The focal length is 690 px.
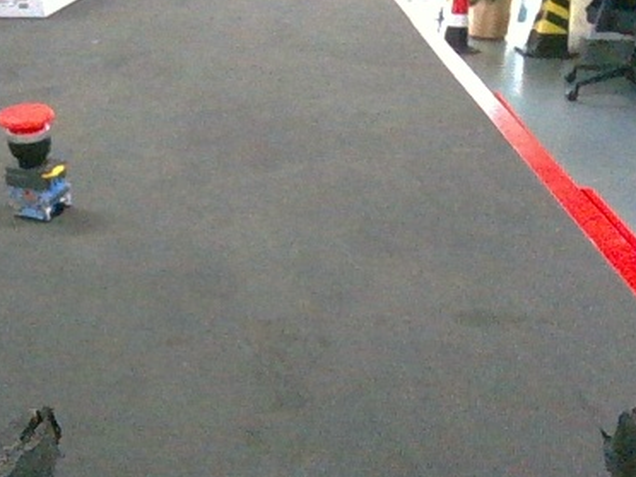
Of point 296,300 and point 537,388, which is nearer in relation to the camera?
point 537,388

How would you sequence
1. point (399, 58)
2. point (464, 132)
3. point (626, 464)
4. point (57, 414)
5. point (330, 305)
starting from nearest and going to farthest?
point (626, 464)
point (57, 414)
point (330, 305)
point (464, 132)
point (399, 58)

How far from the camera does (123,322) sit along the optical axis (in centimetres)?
39.5

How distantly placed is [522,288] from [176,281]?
0.732ft

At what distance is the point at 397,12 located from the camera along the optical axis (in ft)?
4.070

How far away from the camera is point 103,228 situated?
0.496 m

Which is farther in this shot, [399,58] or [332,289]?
[399,58]

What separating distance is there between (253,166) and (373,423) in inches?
13.12

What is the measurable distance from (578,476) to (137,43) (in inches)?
35.14

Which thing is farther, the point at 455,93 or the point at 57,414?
the point at 455,93

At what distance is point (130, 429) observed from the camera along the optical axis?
1.047 feet

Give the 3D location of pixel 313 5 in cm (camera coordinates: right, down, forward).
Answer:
(-1.0, -43.1, 130.0)

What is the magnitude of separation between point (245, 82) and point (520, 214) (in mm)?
426

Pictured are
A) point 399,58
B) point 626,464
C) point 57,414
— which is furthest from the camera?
point 399,58

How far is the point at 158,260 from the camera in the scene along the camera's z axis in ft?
1.508

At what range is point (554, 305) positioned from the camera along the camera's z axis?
1.432 feet

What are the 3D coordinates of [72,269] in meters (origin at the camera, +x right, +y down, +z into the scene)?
(-0.162, 0.020, 0.442)

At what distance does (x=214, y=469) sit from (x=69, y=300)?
0.546 ft

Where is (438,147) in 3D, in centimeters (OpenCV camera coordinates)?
(11.6, -8.8, 68.6)

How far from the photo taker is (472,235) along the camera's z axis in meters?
0.518

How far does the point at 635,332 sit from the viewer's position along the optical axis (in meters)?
0.416

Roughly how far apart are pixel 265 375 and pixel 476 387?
0.363 ft

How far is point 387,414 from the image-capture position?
1.116ft
